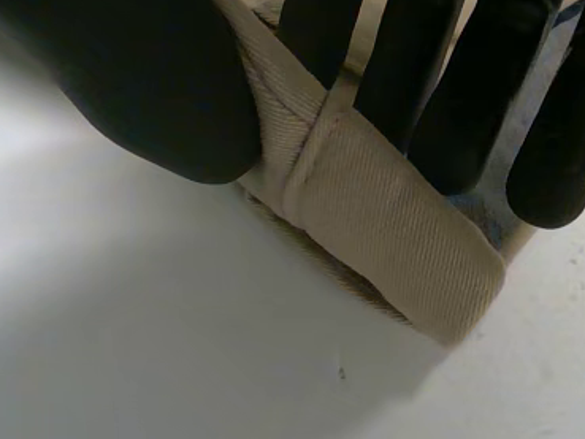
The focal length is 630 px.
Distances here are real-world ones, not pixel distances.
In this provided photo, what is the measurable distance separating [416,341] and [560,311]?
0.151 feet

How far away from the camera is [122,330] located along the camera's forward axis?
0.125 metres

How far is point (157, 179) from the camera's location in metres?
0.141

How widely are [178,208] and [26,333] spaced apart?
0.038 meters

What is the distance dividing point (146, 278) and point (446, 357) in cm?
6.8

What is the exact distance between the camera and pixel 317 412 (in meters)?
0.127

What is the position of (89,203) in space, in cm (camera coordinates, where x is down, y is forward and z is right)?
(-0.3, 13.5, -4.2)

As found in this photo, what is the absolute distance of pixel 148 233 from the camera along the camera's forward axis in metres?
0.135

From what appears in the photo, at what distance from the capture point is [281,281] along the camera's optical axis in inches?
5.40

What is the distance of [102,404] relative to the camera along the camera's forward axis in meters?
0.119

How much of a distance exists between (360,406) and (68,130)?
0.285ft

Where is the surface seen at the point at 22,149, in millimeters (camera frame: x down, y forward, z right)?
(-15, 138, -57)

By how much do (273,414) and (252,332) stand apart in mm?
17

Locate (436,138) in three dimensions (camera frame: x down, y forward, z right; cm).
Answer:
(-1.7, 12.6, 3.0)

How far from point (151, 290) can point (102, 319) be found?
0.011 metres

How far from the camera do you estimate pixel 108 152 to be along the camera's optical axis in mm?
142

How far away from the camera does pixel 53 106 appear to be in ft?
0.472

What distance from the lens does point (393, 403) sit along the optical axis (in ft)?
0.431
